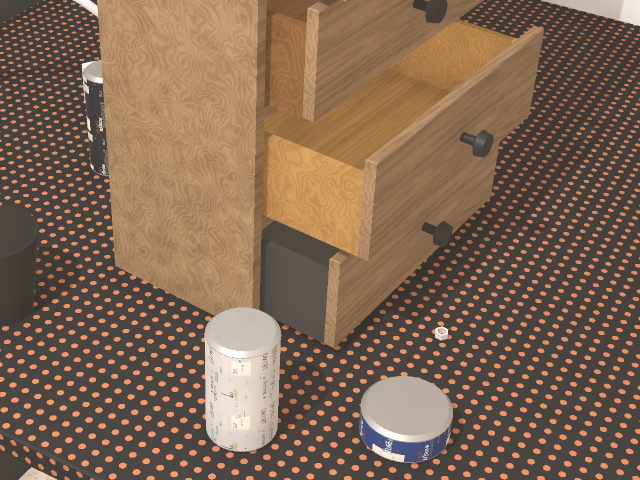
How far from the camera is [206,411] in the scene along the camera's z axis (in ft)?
3.541

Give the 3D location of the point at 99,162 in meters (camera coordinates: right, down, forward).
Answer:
(-0.262, -0.092, 1.415)

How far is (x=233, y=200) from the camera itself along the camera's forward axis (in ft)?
3.712

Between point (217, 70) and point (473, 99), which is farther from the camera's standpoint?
point (473, 99)

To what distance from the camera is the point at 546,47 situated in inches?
69.22

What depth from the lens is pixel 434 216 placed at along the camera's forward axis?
4.190 feet

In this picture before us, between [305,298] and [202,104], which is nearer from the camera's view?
[202,104]

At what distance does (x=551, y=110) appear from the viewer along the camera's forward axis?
1609 mm

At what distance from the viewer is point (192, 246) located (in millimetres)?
1200

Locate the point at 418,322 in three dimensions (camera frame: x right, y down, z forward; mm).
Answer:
(102, 86, 1240)

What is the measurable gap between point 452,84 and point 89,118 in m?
0.421

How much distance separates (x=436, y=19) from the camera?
1119 millimetres

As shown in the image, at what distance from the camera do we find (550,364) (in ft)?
3.929

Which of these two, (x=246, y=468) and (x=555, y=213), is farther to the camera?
(x=555, y=213)

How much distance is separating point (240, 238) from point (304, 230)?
0.222ft

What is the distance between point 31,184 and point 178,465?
1.591 feet

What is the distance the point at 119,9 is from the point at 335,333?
1.216ft
